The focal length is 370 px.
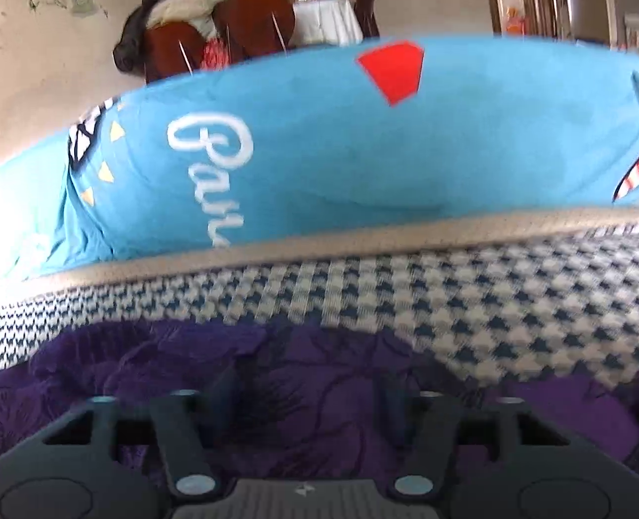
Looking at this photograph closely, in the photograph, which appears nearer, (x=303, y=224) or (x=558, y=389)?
(x=558, y=389)

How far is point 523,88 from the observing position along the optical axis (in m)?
0.271

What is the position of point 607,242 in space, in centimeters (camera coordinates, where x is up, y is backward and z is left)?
(2.0, -25.2, -25.3)

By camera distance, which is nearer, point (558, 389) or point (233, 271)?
point (558, 389)

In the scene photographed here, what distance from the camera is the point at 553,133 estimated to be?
277 millimetres

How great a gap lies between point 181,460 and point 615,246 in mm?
344

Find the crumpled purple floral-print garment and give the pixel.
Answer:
(326, 391)

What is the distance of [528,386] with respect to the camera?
141 millimetres

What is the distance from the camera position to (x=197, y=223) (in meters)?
0.344

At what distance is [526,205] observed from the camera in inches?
11.79

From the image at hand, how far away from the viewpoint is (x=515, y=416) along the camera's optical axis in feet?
0.239

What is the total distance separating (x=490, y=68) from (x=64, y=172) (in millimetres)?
447

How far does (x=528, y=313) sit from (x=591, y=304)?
0.172 feet

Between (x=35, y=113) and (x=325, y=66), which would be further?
(x=35, y=113)

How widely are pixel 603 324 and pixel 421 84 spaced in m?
0.234

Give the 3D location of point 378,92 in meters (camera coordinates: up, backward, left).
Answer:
(0.142, -0.291, -0.051)

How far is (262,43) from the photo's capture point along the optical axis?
53.94 inches

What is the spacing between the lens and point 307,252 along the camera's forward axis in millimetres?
313
